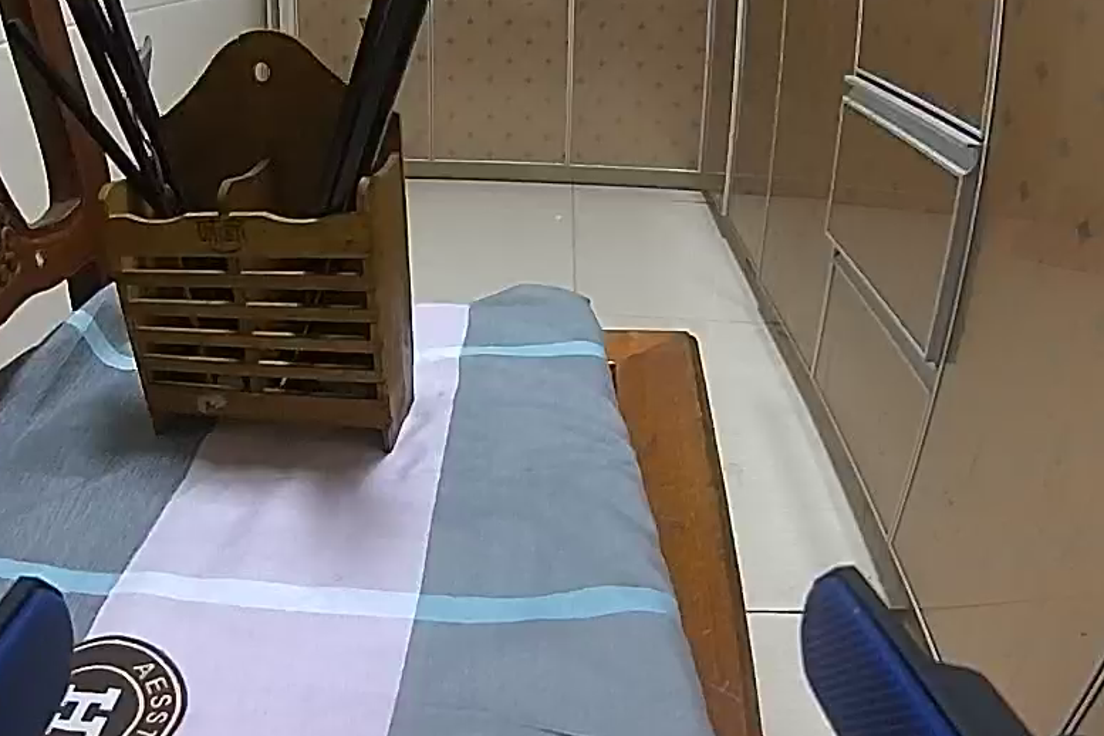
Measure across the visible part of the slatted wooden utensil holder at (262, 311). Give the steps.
True size ≈ 20.1 cm
Edges: (250, 33), (263, 419)
Size in pixels = √((263 - 250)² + (419 - 33)²) = 386 px
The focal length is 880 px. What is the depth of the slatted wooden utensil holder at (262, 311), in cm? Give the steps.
Depth = focal length · true size / size in pixels = 880 · 20.1 / 386 = 45.8 cm
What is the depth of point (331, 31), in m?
2.330
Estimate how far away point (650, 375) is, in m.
0.508
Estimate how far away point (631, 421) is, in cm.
45.9
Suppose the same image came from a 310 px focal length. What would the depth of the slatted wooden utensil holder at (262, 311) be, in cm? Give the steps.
Depth = focal length · true size / size in pixels = 310 · 20.1 / 386 = 16.1 cm
